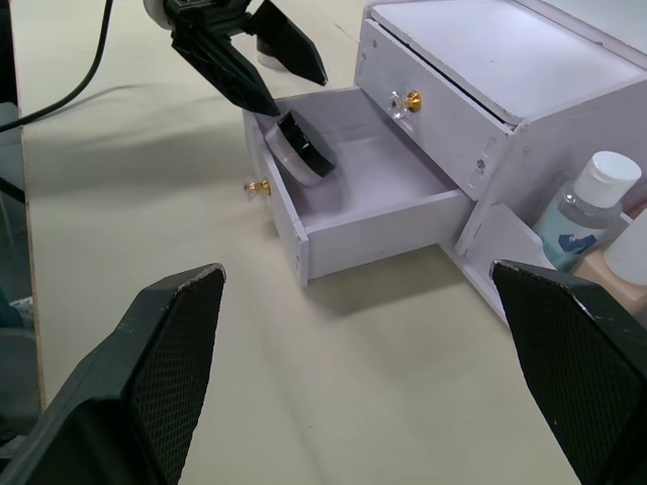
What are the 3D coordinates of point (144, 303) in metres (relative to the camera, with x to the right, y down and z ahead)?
(-0.033, 0.011, 0.072)

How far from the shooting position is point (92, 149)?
1.127ft

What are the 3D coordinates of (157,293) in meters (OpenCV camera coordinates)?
(-0.032, 0.010, 0.075)

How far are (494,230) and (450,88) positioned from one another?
91 mm

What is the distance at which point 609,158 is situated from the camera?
19.5cm

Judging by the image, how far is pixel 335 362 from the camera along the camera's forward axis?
23.5cm

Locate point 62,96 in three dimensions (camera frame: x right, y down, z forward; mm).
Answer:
(-262, -144, 390)

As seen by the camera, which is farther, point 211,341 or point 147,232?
point 147,232

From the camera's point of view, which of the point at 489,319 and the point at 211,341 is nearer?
the point at 211,341

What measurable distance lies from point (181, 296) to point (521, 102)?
209mm

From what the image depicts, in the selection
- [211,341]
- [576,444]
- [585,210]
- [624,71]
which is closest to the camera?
[576,444]

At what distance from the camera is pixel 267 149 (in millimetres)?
276

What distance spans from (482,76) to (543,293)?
0.189 metres

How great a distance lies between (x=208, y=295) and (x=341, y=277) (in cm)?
18.8

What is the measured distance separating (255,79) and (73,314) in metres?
0.186

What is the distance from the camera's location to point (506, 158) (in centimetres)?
21.1

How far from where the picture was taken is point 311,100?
1.041ft

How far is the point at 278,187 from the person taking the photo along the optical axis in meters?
0.247

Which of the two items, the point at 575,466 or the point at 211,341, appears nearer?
the point at 575,466

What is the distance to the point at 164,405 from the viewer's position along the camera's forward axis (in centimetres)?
6.6

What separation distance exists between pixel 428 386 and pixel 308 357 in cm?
7.2

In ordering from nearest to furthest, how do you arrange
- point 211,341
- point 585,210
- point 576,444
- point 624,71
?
point 576,444 < point 211,341 < point 585,210 < point 624,71

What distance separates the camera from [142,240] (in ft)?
0.924
